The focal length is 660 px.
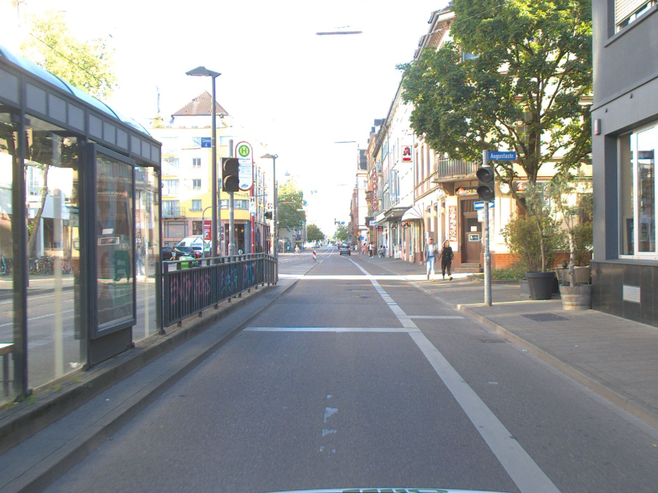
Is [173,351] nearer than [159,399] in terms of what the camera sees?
No

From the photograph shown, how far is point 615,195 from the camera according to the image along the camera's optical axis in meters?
12.8

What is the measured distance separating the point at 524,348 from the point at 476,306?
5.33m

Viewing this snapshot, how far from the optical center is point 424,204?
136 feet

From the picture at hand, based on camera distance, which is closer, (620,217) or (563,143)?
(620,217)

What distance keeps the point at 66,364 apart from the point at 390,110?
58056mm

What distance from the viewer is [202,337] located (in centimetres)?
997

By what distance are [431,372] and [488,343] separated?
2612 millimetres

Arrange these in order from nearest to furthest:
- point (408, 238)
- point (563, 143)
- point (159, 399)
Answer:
1. point (159, 399)
2. point (563, 143)
3. point (408, 238)

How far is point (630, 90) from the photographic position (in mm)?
11692

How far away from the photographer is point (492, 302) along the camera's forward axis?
50.6 feet

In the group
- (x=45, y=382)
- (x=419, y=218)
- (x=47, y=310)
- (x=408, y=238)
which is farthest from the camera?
(x=408, y=238)

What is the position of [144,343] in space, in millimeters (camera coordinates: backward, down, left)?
(-8078, 1108, 2213)

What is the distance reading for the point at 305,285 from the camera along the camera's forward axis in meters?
24.3

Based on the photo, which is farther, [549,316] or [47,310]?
[47,310]

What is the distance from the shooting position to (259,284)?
66.1 feet

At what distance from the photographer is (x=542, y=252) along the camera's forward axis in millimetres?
17439

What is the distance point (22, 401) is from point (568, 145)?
24.0m

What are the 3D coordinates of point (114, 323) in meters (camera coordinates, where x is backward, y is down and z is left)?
(-7.20, 0.79, 2.28)

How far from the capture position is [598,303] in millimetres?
13287

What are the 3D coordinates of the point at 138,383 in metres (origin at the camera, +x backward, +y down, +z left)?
(-6.68, 1.30, 1.88)

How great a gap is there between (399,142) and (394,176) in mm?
3424

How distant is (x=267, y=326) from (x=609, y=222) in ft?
22.7
